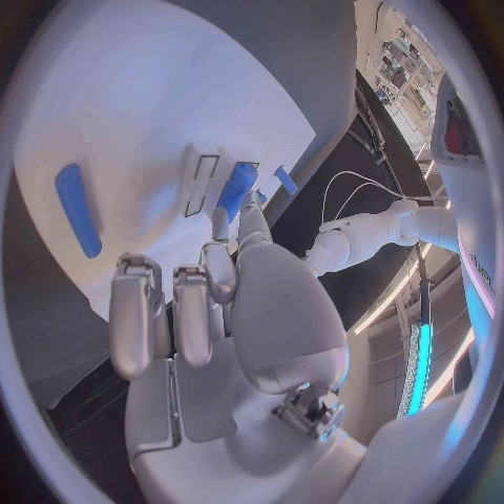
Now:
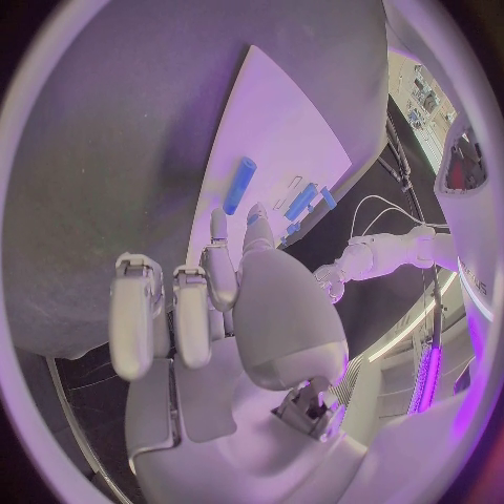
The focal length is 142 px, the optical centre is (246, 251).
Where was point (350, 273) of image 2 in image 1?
[323, 268]
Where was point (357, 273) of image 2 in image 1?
[332, 265]
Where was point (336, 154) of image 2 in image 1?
[290, 118]
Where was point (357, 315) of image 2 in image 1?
[338, 296]
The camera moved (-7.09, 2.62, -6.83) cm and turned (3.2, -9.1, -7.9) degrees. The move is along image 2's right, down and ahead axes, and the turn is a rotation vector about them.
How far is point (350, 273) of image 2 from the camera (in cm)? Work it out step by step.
In image 1: (323, 268)
Lens distortion: too large to triangulate
Depth by eye ≈ 35.6 cm
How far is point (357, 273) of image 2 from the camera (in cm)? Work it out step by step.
In image 1: (332, 265)
Lens distortion: too large to triangulate
Depth by eye ≈ 34.6 cm
